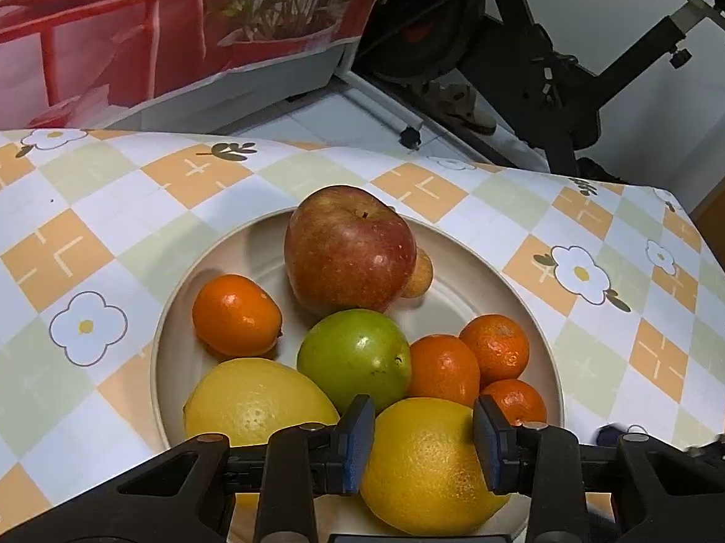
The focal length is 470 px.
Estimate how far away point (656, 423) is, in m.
0.28
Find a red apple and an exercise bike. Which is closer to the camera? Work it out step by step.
Red apple: at (349, 249), depth ≈ 19.6 cm
Exercise bike: at (428, 28), depth ≈ 104.1 cm
Depths: 19.6 < 104.1
Closer to the camera: red apple
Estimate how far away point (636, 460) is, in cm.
8.3
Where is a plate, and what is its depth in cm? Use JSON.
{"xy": [466, 288], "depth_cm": 26.7}
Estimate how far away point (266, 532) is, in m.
0.06
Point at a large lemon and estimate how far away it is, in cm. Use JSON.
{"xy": [249, 397], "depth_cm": 14.6}
